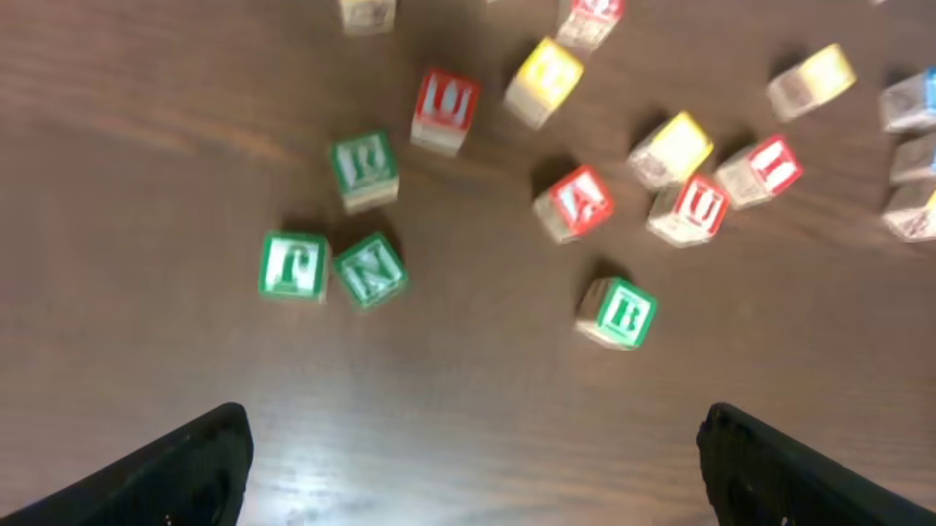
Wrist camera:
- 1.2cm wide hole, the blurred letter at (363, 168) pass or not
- no
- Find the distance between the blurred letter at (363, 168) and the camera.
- 24.4cm
